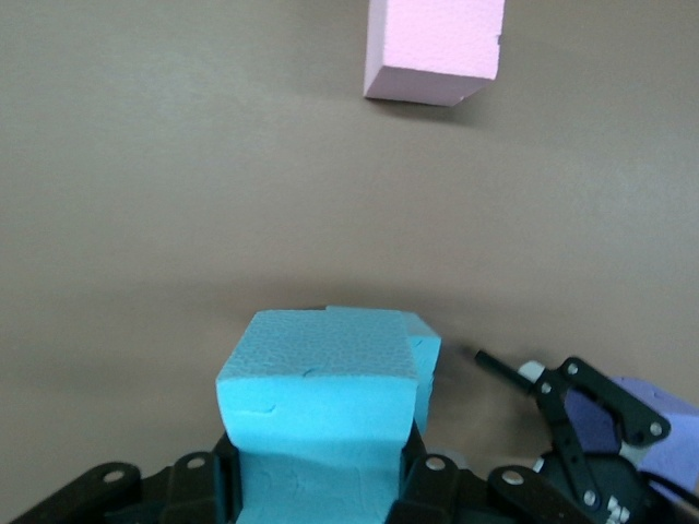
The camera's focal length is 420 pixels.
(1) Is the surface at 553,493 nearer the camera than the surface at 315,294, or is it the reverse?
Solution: surface at 553,493
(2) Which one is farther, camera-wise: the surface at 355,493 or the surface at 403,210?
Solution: surface at 403,210
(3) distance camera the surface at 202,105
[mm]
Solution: 256
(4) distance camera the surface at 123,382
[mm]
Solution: 278
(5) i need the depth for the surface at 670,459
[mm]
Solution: 250
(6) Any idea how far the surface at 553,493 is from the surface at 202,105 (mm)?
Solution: 259
